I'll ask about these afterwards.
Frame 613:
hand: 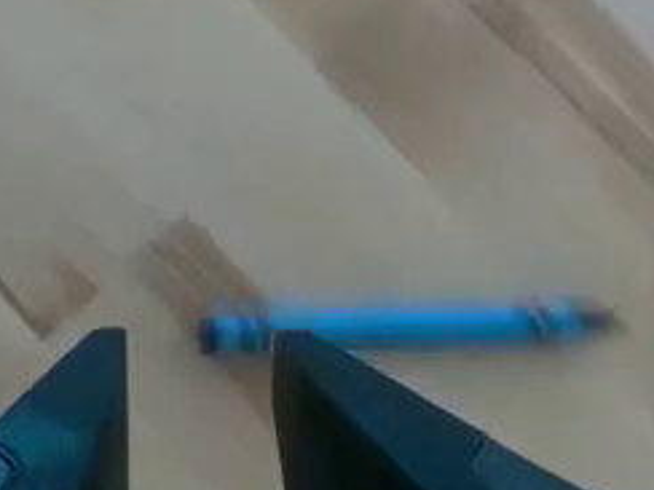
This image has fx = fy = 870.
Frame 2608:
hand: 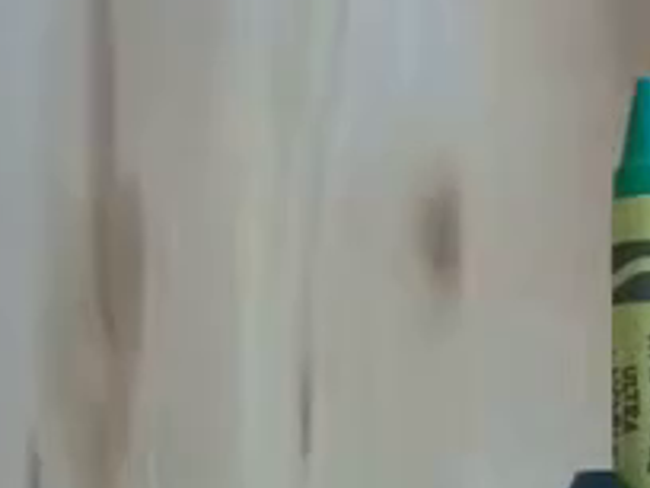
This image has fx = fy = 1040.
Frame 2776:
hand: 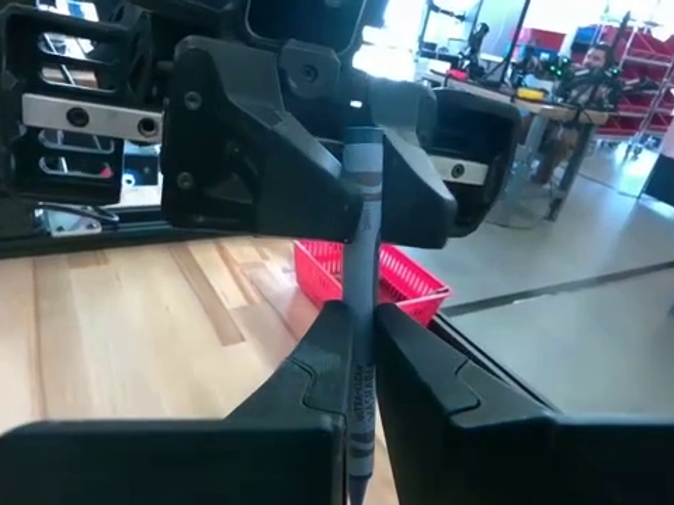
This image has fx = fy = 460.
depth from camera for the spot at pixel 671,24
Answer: About 3.938 metres
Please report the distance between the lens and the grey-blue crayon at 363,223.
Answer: About 0.098 metres
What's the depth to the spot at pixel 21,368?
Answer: About 0.351 metres
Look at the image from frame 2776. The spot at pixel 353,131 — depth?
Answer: About 0.099 metres
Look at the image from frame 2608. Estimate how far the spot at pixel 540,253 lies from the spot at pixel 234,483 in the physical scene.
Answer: About 0.071 metres
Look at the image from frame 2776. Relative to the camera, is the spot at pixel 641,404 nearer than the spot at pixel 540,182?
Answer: Yep
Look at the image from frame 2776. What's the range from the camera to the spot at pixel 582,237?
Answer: About 3.335 metres
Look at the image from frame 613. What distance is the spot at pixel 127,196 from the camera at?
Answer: About 0.193 metres
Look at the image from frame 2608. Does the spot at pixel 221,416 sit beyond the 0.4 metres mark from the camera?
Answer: Nope
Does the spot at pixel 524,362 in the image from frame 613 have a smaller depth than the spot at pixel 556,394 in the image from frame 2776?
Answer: Yep
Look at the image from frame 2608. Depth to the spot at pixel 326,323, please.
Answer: About 0.204 metres
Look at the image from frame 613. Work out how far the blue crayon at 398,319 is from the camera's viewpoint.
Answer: About 0.201 metres
